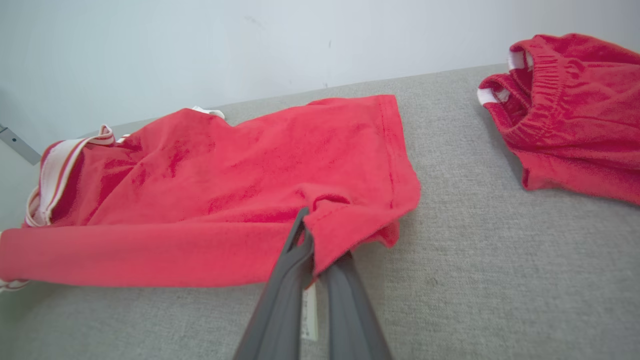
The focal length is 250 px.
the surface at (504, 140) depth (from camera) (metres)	0.185
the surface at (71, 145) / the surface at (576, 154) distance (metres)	0.442
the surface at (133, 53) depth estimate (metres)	0.660
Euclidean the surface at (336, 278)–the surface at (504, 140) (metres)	0.188
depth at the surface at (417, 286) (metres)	0.138
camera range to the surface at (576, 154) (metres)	0.149
